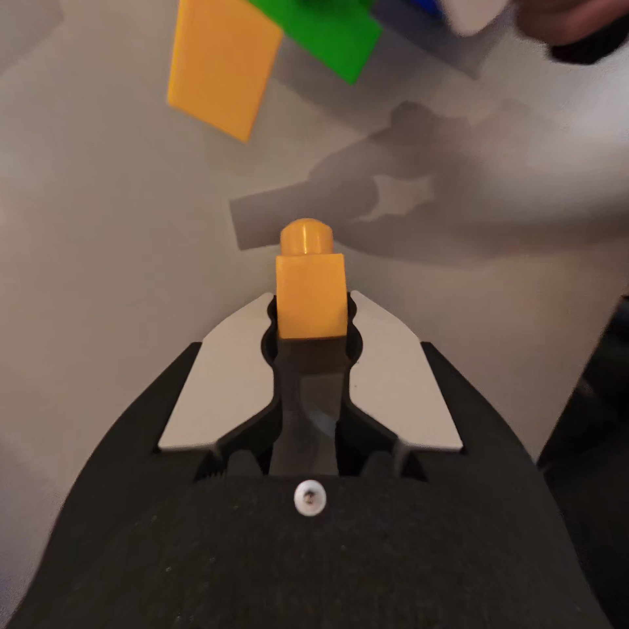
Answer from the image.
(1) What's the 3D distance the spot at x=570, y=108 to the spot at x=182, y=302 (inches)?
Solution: 11.6 inches
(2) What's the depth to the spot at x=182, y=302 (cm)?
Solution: 15.8 centimetres
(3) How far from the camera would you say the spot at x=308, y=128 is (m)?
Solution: 0.180 metres
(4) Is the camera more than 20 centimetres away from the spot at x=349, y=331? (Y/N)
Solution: N
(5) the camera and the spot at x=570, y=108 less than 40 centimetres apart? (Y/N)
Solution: Y
